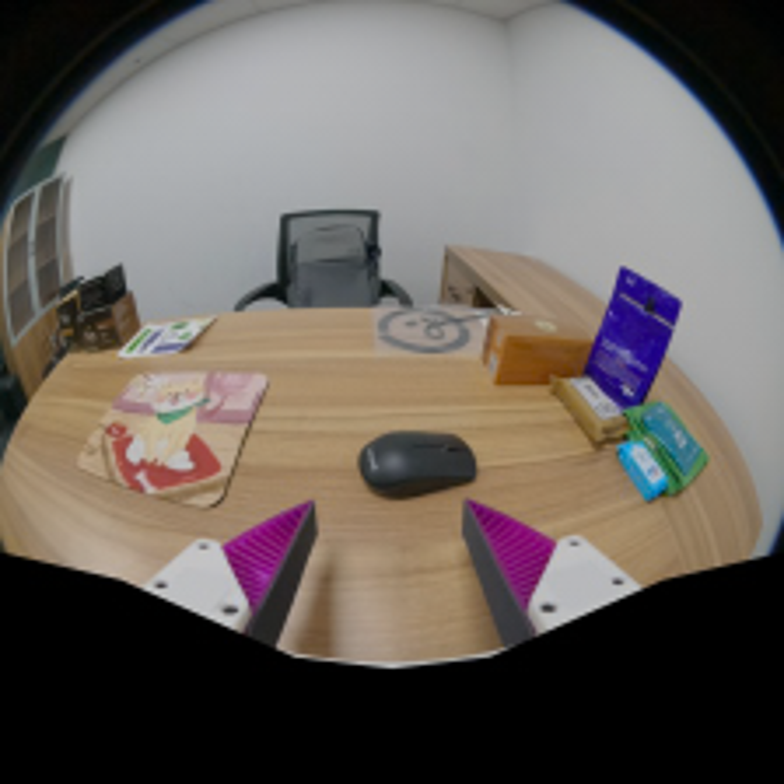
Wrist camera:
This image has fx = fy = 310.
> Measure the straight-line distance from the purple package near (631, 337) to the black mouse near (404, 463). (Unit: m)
Around 0.377 metres.
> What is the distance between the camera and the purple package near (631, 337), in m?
The purple package near (631, 337) sits about 0.340 metres away.
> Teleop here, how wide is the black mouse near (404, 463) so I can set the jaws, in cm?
Around 5.6 centimetres across.
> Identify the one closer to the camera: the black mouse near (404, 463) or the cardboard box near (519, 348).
The black mouse is nearer the lens.
